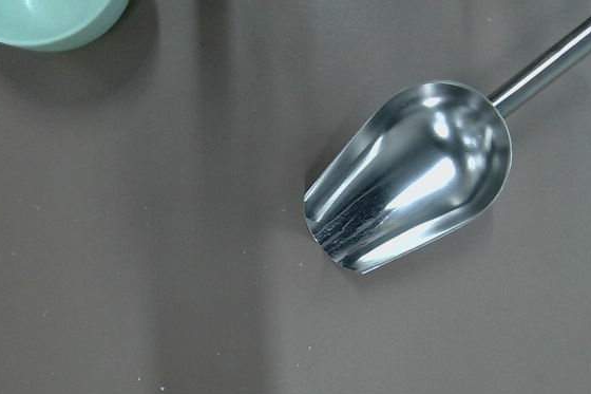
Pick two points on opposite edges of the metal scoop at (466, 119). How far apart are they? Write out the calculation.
Actual span ~ 7.9 cm
Opposite edges: (447, 81), (501, 188)
Apparent span = sqrt((501 - 447)**2 + (188 - 81)**2) = 120 px
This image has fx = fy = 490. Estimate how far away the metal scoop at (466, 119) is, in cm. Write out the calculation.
Distance = focal length * actual span / apparent span = 490 * 7.9 / 120 = 32.3 cm
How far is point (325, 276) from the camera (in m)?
0.370
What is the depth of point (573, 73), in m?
0.356
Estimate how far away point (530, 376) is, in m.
0.367
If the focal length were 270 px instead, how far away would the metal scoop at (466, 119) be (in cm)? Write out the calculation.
Distance = focal length * actual span / apparent span = 270 * 7.9 / 120 = 17.8 cm
